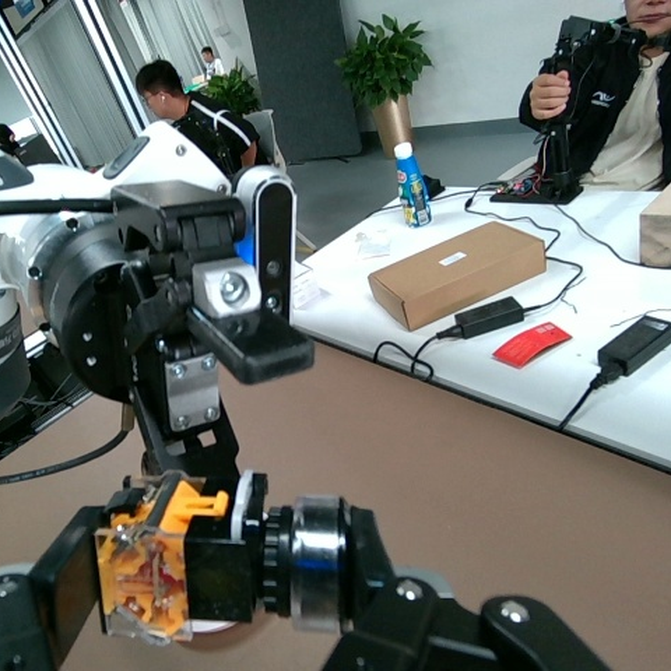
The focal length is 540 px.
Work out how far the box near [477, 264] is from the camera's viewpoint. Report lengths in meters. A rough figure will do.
Depth: 1.03 m.
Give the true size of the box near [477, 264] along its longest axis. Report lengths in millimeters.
Around 319 mm long.
